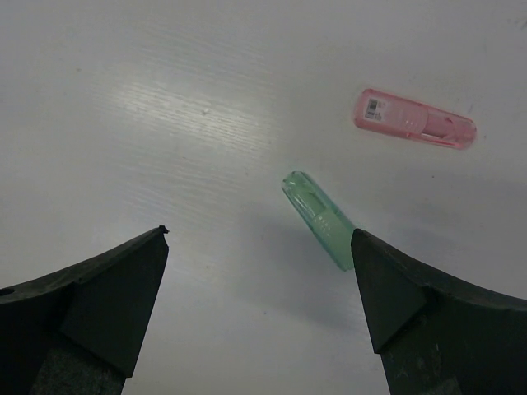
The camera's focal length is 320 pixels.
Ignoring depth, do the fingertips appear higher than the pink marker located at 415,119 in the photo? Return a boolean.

false

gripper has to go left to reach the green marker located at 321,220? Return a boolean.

false

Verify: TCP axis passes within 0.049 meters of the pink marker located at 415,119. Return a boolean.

false

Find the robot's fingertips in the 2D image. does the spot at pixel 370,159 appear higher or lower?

higher

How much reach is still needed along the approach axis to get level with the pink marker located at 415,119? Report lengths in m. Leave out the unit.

0.103

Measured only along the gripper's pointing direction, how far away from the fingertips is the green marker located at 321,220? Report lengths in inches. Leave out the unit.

2.3

